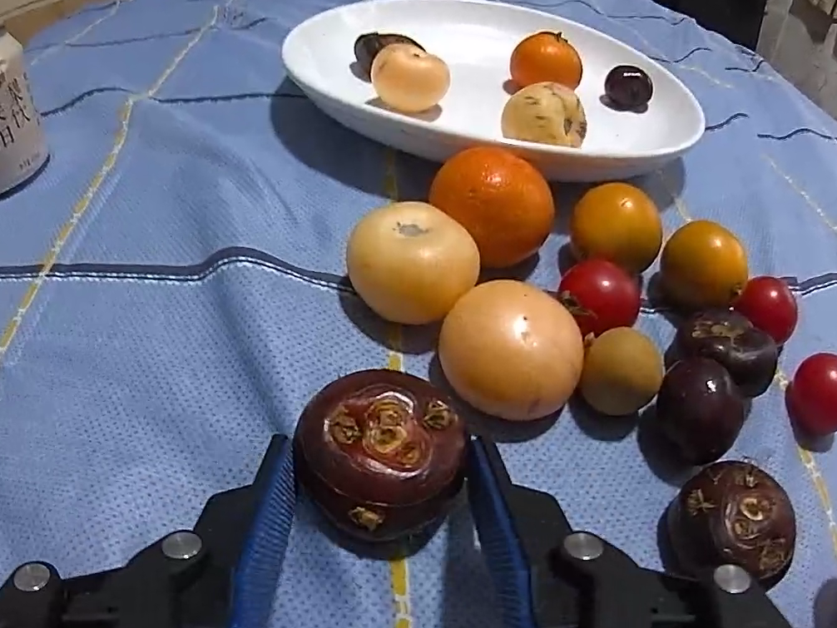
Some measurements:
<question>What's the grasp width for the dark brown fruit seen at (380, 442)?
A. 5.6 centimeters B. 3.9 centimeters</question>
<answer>B</answer>
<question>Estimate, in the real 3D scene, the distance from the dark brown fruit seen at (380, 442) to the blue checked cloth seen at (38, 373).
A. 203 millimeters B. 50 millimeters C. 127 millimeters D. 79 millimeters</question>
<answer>C</answer>
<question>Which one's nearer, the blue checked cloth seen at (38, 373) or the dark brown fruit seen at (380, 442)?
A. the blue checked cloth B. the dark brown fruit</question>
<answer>B</answer>
